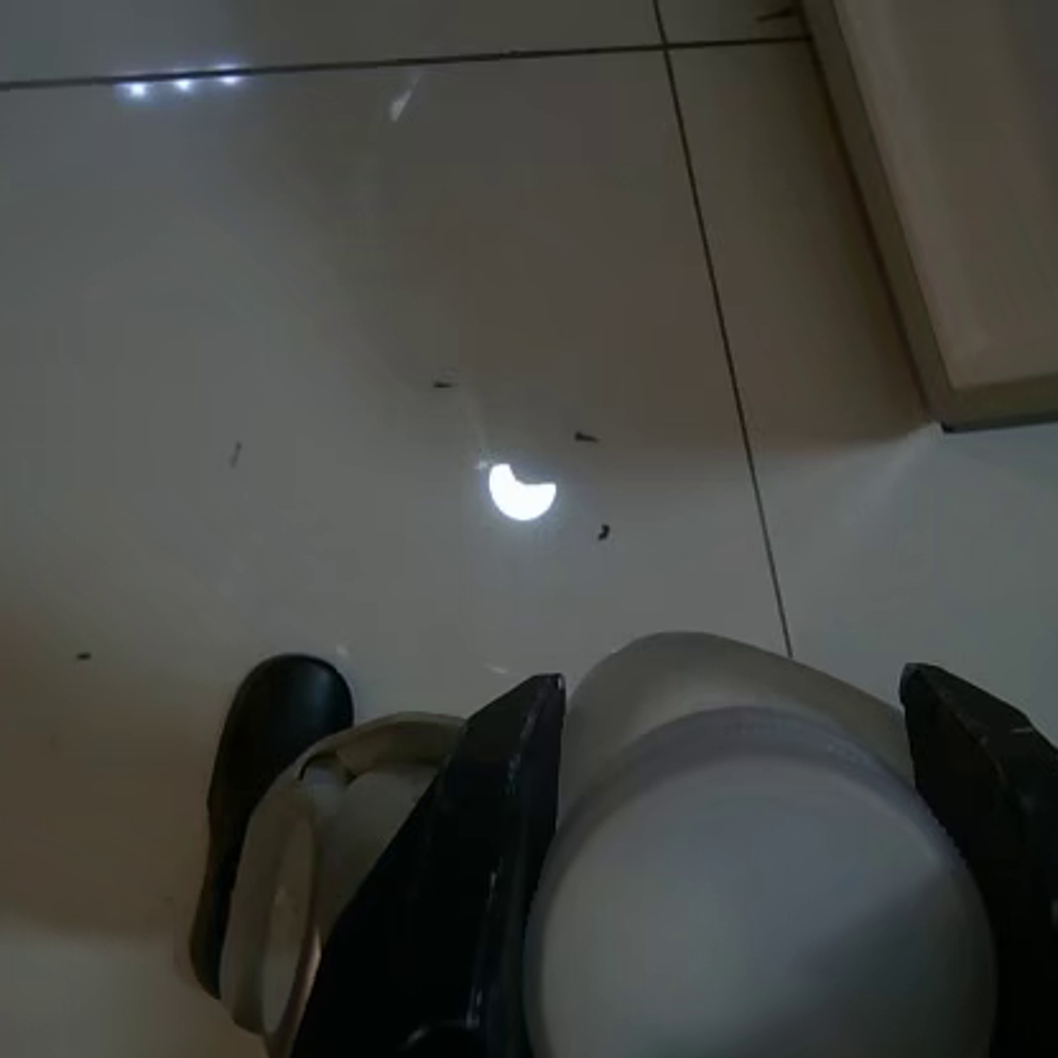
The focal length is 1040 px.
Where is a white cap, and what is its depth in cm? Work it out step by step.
Location: (753, 947)
Opposite edges: (536, 897), (994, 970)
Apparent span = sqrt((994 - 536)**2 + (970 - 897)**2) = 464 px
Actual span ~ 3.4 cm
Distance = focal length * actual span / apparent span = 1040 * 3.4 / 464 = 7.6 cm
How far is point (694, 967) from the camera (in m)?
0.073
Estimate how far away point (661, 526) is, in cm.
71.5
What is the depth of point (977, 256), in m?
0.679
